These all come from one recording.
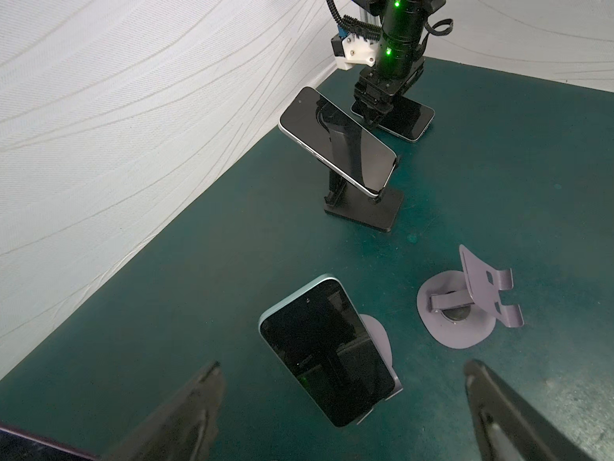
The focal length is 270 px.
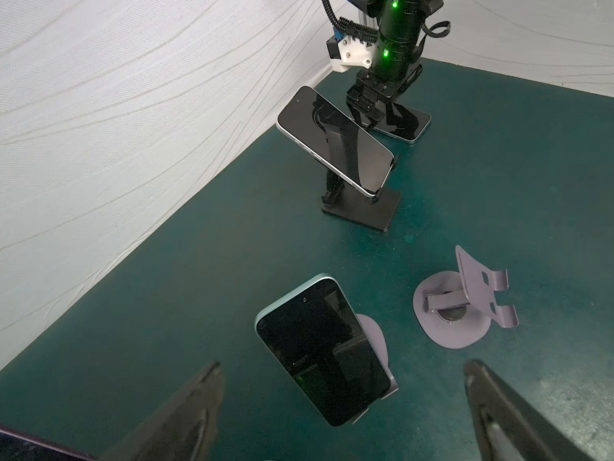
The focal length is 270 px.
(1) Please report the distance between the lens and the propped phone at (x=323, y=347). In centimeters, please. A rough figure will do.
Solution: 22
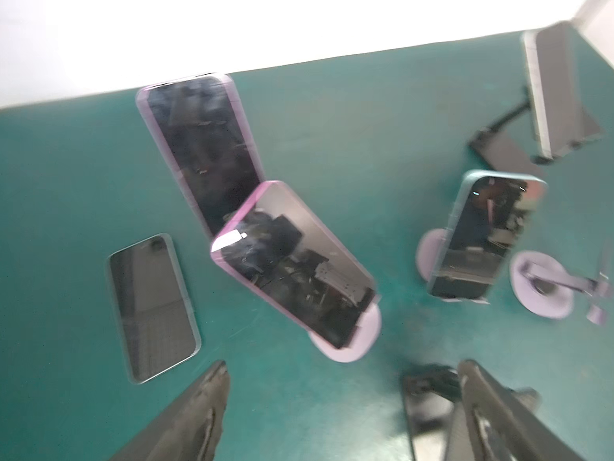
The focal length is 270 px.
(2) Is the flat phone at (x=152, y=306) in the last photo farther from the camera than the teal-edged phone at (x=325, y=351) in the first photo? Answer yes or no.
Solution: yes
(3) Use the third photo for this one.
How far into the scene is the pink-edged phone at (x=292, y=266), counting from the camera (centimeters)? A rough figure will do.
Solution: 21
